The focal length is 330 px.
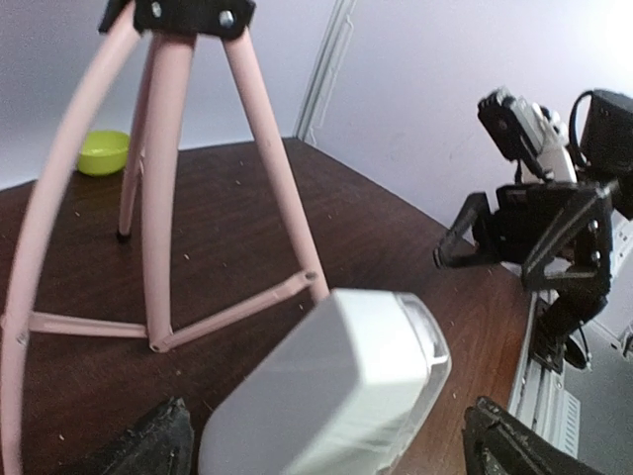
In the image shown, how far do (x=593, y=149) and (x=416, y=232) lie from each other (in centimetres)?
42.9

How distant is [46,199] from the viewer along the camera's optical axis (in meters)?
0.100

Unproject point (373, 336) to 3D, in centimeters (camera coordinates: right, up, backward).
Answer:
(1.5, -2.7, -9.9)

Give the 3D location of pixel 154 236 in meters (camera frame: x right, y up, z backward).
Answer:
(-0.101, 0.007, -0.180)

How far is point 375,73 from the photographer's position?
0.754m

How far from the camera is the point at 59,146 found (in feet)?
0.319

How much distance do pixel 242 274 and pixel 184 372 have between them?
0.496 ft

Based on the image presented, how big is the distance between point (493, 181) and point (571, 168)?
1.683 ft

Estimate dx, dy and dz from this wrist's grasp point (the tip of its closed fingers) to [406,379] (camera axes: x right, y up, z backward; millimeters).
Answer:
(23, 13, 0)

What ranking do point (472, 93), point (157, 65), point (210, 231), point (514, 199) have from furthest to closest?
point (472, 93) → point (210, 231) → point (514, 199) → point (157, 65)

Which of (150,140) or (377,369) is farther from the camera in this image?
(150,140)

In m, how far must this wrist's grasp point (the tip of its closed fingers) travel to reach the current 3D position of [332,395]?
0.008

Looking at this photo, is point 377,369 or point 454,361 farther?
point 454,361

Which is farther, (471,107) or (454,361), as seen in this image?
(471,107)

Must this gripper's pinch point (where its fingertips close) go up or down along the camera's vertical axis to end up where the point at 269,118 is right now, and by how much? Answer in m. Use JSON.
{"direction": "up", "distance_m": 0.117}

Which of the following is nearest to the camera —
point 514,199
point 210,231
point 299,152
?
point 514,199

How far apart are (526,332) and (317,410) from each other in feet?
1.707

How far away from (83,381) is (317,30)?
2.860 feet

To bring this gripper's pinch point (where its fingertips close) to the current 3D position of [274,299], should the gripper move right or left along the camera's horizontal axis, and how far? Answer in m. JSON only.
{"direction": "left", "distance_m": 0.034}

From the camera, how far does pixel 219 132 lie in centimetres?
69.7

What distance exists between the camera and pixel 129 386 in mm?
232

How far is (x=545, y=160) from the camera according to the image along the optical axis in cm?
21.1

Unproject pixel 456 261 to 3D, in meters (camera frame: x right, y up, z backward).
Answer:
(0.103, -0.011, -0.249)

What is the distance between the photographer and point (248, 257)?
1.371 ft

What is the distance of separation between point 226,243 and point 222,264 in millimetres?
42

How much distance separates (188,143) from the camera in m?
0.643

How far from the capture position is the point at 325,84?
0.837 metres
